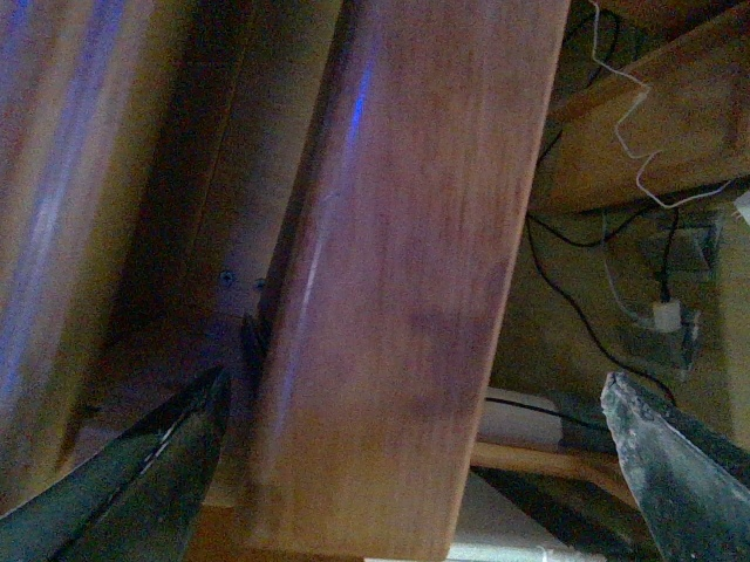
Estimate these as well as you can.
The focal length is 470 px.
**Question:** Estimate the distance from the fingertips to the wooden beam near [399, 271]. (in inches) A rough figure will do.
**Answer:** Close to 1 in.

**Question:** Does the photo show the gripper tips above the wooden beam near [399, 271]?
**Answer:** No.

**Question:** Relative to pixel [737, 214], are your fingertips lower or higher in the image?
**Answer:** The fingertips are lower in the image.

